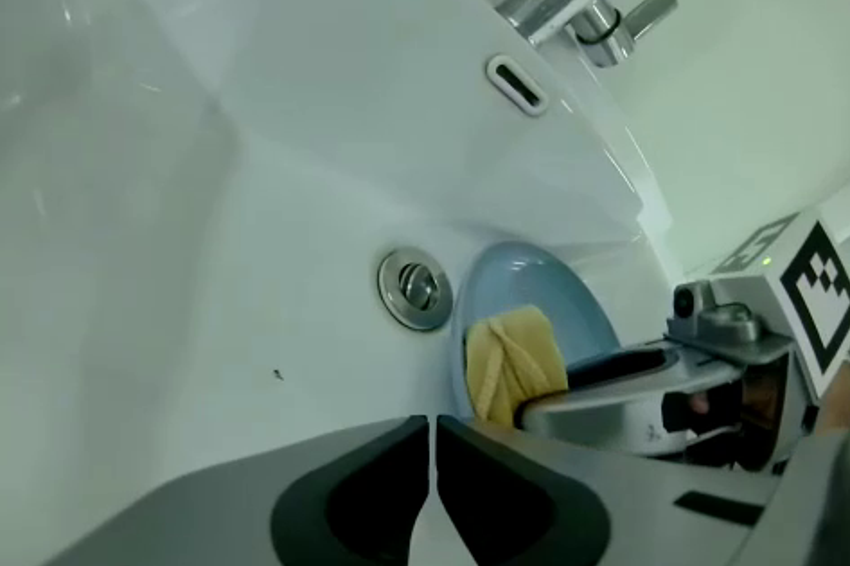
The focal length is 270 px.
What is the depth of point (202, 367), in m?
0.09
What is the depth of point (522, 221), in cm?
24.2
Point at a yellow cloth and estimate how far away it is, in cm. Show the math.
Position in the image: (514, 363)
Edge pixels: (497, 317), (523, 401)
Size in the image = √((523 − 497)² + (401 − 317)²) = 88 px
Real size ≈ 4.6 cm
Distance from the camera = focal length × real size / size in the image = 270 × 4.6 / 88 = 14.1 cm
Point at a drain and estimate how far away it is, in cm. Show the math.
Position in the image: (414, 286)
Edge pixels: (415, 248), (415, 329)
Size in the image = 329 − 248 = 81 px
Real size ≈ 5.8 cm
Distance from the camera = focal length × real size / size in the image = 270 × 5.8 / 81 = 19.3 cm
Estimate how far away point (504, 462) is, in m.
0.07
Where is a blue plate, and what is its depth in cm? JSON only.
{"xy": [570, 308], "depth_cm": 24.7}
